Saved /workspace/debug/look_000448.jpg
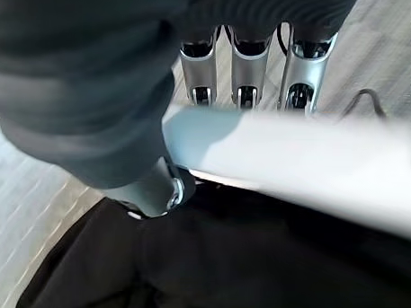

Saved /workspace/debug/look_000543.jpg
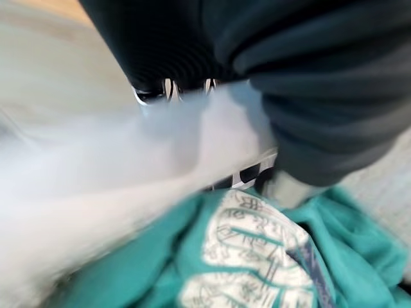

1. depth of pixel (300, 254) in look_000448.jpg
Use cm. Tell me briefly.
Looks like 15.9 cm.
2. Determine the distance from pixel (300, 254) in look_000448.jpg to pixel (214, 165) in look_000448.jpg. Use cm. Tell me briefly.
Just about 10.3 cm.
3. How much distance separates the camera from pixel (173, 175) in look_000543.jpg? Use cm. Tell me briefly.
Its depth is about 8.3 cm.
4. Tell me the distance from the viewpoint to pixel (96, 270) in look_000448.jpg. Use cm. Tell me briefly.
I'd say 18.1 cm.
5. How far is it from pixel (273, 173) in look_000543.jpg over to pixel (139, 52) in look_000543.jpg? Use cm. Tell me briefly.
Just about 7.5 cm.
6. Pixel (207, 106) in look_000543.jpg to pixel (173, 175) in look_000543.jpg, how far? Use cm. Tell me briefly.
Around 3.2 cm, point to point.
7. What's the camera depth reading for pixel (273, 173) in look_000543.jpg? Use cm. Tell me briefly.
9.8 cm, roughly.
